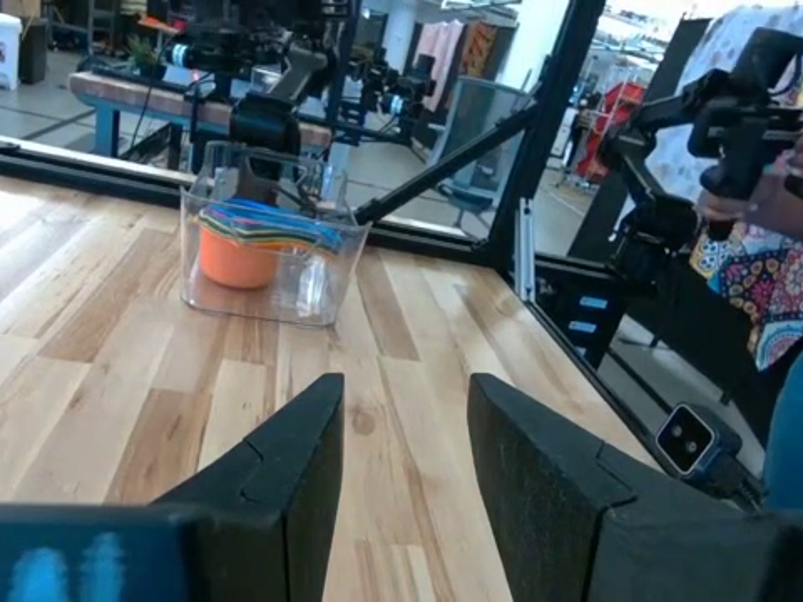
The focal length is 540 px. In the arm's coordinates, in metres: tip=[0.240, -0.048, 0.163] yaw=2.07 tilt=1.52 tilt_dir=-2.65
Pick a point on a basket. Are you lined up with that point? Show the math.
Basket: at (323, 285)
Spot straight below the gripper: below the picture
Error right in the picture ≈ -0.023 m
Error up in the picture ≈ 0.379 m
Picture right, in the arm's axes = (cos(yaw), sin(yaw)) = (cos(2.07), sin(2.07)) = (-0.479, 0.878)
Picture up, in the arm's axes = (-sin(yaw), cos(yaw)) = (-0.878, -0.479)
Move = error right × picture right + error up × picture up = -0.023 × (-0.479, 0.878) + 0.379 × (-0.878, -0.479) = (-0.322, -0.202) m
New position = tip + move = (0.240, -0.048) + (-0.322, -0.202) = (-0.082, -0.250) m
Distance to move = √((-0.322)² + (-0.202)²) = 0.380 m
Lined up (within 0.02 m)? 0.380 ≥ 0.02, so no
